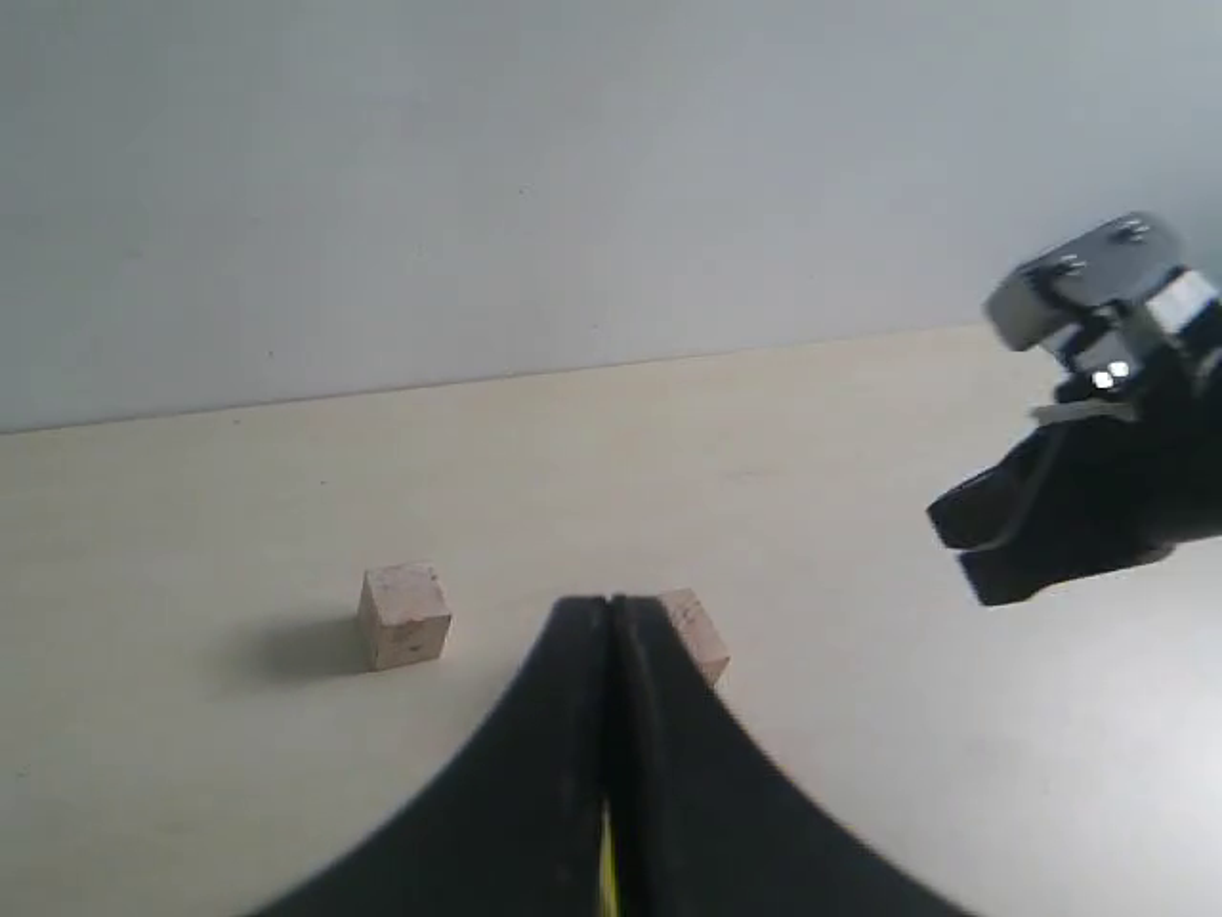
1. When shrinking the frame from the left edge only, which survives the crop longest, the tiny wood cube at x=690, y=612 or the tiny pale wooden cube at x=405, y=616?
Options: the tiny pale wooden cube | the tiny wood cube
the tiny wood cube
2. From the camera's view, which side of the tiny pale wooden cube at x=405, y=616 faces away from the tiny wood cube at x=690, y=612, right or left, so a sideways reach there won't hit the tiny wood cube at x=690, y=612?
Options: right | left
left
